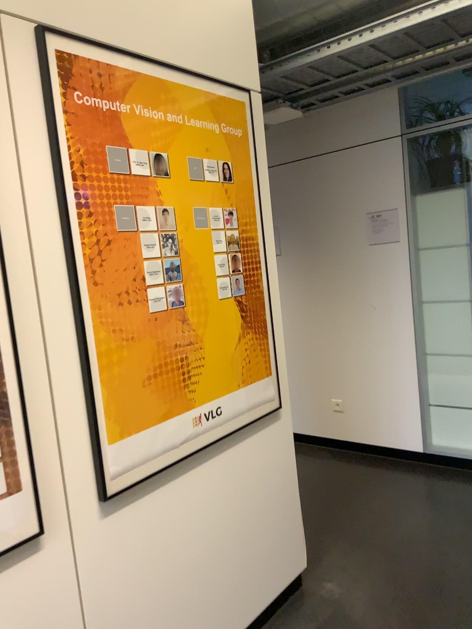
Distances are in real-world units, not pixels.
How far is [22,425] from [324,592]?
165 cm

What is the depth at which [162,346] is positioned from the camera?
1663 millimetres

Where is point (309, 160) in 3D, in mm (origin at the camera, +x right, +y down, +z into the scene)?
(531, -1050, 3705)

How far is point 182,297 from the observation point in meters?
1.74

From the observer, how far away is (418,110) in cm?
353

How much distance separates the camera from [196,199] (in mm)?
1816

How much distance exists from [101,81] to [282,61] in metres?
1.17

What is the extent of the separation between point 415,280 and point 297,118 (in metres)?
1.35

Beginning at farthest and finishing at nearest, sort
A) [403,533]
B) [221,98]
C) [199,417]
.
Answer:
[403,533]
[221,98]
[199,417]

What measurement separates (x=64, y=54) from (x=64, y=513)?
1236 millimetres

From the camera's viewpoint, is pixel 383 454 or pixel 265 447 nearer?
pixel 265 447

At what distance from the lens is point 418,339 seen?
3480 mm

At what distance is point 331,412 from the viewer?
12.8 ft

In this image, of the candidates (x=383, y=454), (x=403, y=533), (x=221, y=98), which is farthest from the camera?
(x=383, y=454)

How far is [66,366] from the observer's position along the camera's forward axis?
1410mm

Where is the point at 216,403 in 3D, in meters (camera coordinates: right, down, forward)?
(-0.07, 0.34, 1.87)

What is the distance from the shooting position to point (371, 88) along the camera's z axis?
2938 mm

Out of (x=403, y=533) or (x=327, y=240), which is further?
(x=327, y=240)

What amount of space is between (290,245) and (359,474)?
168cm

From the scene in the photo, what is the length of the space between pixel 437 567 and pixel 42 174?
7.64 ft

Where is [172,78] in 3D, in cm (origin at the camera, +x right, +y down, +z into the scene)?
(-21, -75, 172)

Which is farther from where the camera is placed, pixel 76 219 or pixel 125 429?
pixel 125 429

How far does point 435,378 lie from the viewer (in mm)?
3496
